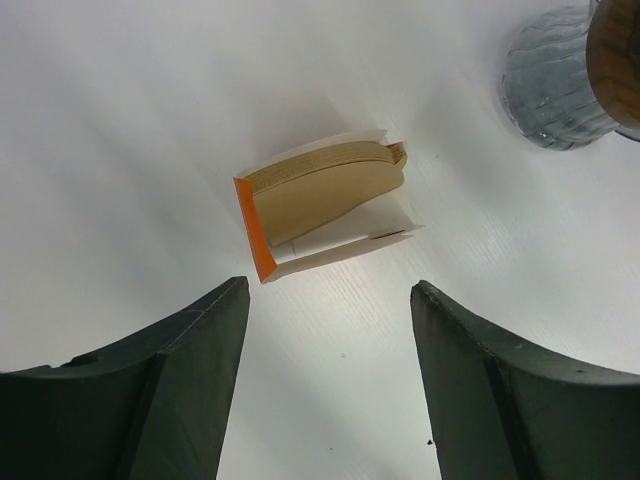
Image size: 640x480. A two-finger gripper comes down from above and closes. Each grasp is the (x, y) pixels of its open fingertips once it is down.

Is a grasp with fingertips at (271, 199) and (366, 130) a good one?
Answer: No

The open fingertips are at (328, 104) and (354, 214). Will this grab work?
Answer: Yes

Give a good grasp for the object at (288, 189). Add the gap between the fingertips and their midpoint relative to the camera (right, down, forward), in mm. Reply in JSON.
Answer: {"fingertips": [[277, 111], [328, 229]], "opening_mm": 74, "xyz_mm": [-13, -40, 228]}

